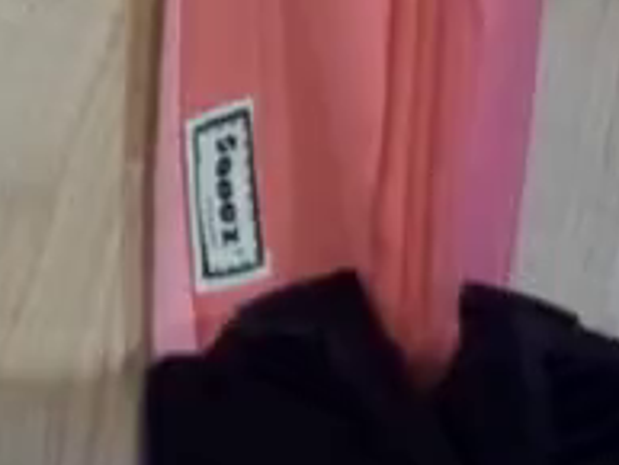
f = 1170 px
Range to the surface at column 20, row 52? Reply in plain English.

The depth of the surface at column 20, row 52 is 27.6 centimeters.

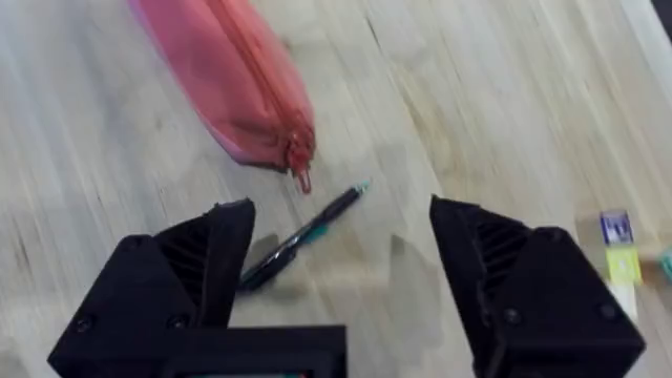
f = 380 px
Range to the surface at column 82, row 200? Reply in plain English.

The depth of the surface at column 82, row 200 is 30.7 centimeters.

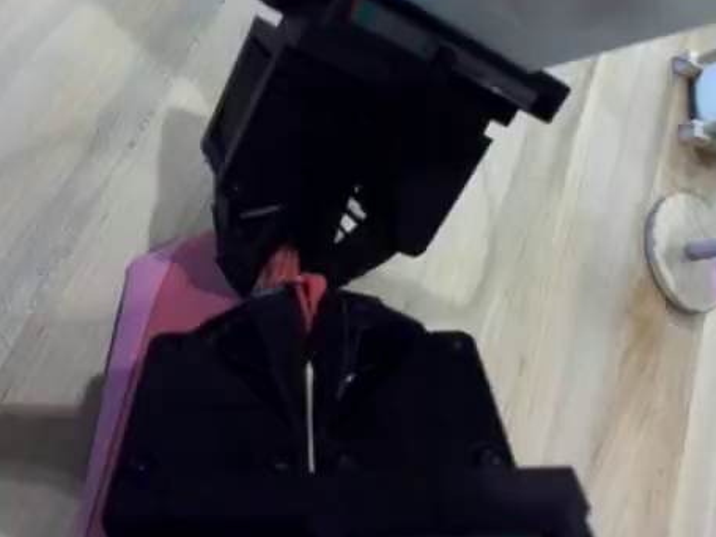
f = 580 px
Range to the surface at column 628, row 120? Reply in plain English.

The depth of the surface at column 628, row 120 is 50.6 centimeters.

